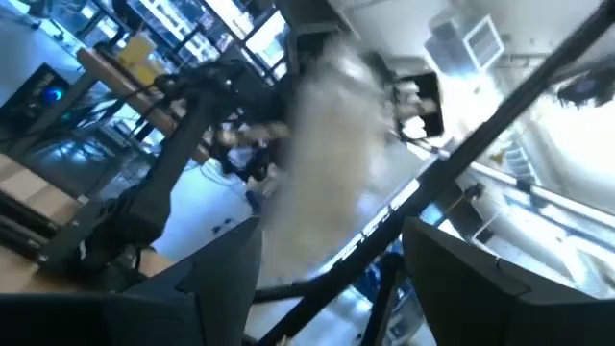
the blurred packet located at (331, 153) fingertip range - 11.3 cm
